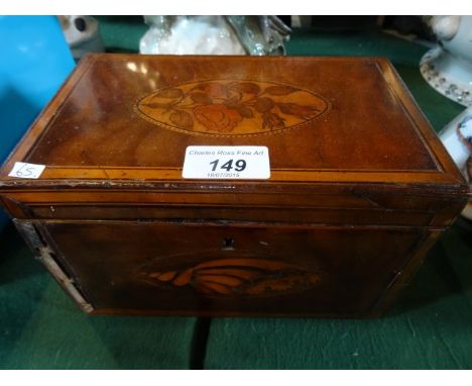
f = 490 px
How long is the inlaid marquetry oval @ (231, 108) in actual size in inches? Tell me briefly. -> Around 3.8 inches long.
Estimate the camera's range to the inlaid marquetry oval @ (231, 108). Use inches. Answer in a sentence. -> The camera is 9.9 inches from the inlaid marquetry oval @ (231, 108).
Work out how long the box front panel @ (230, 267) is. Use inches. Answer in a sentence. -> It measures roughly 6.7 inches.
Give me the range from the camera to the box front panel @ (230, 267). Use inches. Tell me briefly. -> Close to 9.6 inches.
